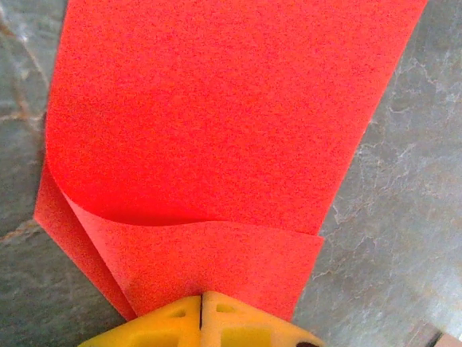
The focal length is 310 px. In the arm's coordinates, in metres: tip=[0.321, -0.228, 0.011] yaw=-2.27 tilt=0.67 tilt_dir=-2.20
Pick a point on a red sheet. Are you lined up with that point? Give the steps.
Red sheet: at (209, 119)
Where the gripper would land if lowered straight down: (205, 306)
Gap right in the image ≈ 0.002 m
Gap up in the image ≈ 0.055 m
Image right, in the arm's axes = (cos(yaw), sin(yaw)) = (cos(-2.27), sin(-2.27)) = (-0.644, -0.765)
Image up, in the arm's axes = (-sin(yaw), cos(yaw)) = (0.765, -0.644)
Move = gap right * image right + gap up * image up = 0.002 * (-0.644, -0.765) + 0.055 * (0.765, -0.644) = (0.041, -0.037) m
Goal = tip + move = (0.321, -0.228) + (0.041, -0.037) = (0.362, -0.265) m
Distance to move = sqrt(0.041^2 + (-0.037)^2) = 0.055 m
Lined up (within 0.02 m)? 0.055 >= 0.02, so no
